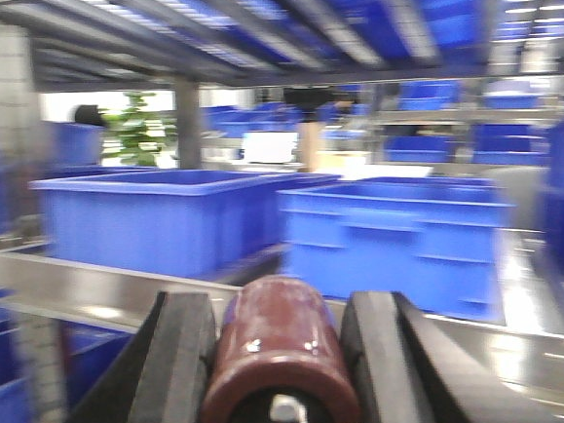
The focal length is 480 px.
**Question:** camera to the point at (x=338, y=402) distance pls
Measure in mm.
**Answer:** It's roughly 93 mm from the lens.

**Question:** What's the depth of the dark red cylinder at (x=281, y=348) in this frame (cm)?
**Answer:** 9.5 cm or so.

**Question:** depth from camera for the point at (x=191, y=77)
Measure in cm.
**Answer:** About 139.7 cm from the camera.

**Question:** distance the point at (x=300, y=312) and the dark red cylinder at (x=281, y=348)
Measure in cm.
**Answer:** Roughly 1.7 cm.

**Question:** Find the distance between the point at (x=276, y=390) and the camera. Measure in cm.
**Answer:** It's about 9.4 cm away.

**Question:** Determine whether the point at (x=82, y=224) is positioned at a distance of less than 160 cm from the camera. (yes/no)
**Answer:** yes

